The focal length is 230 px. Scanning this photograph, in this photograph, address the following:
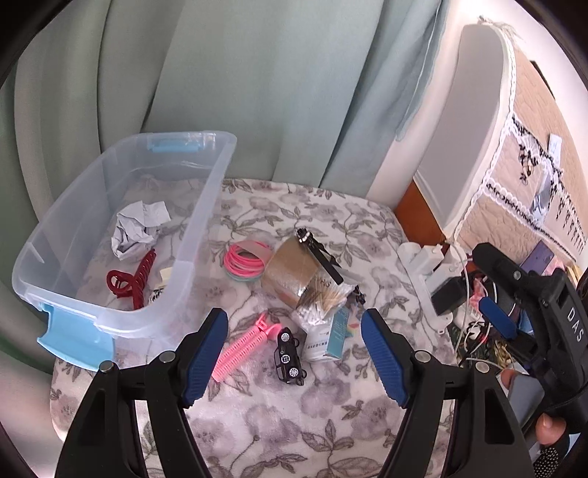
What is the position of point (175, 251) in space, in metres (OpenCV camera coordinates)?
(-0.191, -0.002, 0.334)

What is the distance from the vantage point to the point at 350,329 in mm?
299

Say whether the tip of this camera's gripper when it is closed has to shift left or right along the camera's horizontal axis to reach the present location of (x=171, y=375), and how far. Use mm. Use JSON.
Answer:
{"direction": "left", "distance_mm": 44}

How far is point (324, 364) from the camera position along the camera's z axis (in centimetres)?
26.0

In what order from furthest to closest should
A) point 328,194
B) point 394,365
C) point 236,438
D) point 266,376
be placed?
1. point 328,194
2. point 266,376
3. point 236,438
4. point 394,365

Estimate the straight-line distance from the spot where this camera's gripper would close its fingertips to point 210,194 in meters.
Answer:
0.128

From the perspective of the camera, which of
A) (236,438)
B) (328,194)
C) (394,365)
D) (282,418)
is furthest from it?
(328,194)

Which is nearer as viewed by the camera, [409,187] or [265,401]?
[265,401]

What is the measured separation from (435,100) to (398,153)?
168 millimetres

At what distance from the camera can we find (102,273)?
0.271 meters

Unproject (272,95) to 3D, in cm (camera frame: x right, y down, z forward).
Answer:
(-3.6, -28.1, 33.3)

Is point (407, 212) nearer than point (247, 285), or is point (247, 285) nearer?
point (247, 285)

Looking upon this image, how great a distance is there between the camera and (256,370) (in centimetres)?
24.1

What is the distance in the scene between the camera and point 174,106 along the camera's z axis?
29.9 centimetres

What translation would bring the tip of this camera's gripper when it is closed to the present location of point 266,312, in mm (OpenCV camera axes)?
(-35, 45, 166)

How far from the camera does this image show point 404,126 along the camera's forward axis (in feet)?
1.062

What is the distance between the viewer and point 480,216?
0.320 meters

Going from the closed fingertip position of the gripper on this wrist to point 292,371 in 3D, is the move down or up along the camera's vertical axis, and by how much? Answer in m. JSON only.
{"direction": "down", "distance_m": 0.094}

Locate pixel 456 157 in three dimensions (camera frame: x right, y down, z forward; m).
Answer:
(0.312, -0.181, 0.318)

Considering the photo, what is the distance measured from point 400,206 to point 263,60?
1.474ft

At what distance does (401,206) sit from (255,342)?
46.2 cm

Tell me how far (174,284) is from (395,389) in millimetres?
128

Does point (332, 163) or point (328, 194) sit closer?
point (332, 163)

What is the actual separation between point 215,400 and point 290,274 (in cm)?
17.5

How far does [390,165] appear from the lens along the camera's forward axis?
19.12 inches

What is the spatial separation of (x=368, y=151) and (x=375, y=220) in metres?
0.157

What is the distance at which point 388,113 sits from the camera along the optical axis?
35.0 centimetres
